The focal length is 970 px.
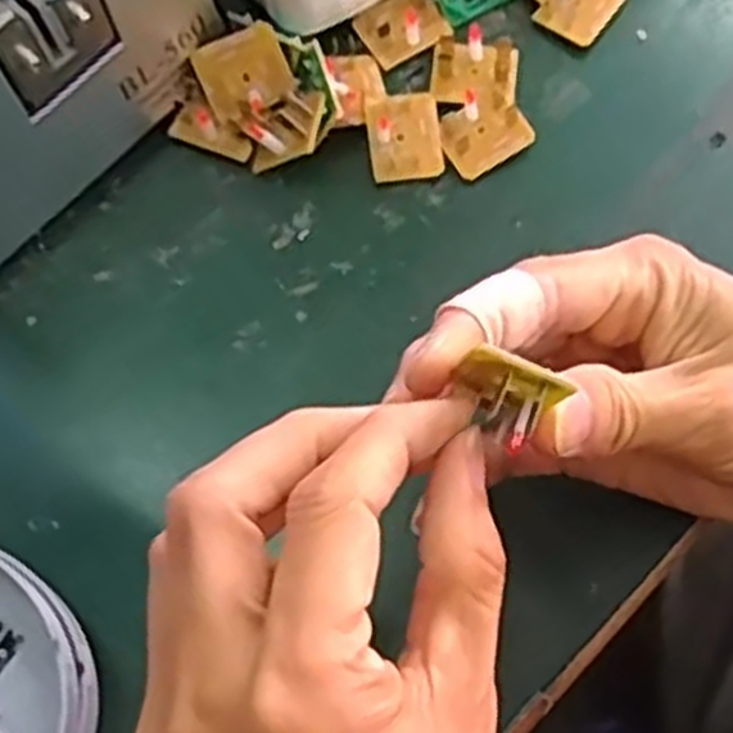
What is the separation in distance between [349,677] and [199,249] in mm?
208

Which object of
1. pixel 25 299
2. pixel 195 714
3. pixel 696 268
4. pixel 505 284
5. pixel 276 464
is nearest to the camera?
pixel 195 714

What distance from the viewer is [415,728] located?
0.598 ft

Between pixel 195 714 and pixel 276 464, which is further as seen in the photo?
pixel 276 464

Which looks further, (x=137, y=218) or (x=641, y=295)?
(x=137, y=218)

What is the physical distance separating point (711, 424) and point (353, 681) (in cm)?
11.7

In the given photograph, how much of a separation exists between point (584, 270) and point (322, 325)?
0.117 m

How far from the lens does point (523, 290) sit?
23.1 centimetres

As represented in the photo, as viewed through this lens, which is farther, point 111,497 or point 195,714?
point 111,497

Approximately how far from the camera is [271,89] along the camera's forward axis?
0.366m

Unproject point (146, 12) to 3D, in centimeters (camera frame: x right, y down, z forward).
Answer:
(-6.6, -10.7, 34.0)

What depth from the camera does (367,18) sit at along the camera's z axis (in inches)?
14.96

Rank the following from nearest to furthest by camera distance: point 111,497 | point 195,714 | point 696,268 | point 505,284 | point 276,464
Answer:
1. point 195,714
2. point 276,464
3. point 505,284
4. point 696,268
5. point 111,497

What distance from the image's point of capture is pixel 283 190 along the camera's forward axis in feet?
1.186

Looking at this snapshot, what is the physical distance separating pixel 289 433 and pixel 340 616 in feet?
0.148

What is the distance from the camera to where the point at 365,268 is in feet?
1.134

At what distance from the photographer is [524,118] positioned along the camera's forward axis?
1.178ft

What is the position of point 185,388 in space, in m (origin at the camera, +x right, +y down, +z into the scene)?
(-0.058, 0.009, 0.333)

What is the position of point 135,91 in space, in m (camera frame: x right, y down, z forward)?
(-0.074, -0.087, 0.355)

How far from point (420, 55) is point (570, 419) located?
20.1 centimetres

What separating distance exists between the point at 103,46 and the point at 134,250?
0.204 feet

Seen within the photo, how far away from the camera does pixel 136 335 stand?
1.126ft

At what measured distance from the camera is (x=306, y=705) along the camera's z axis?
0.170m
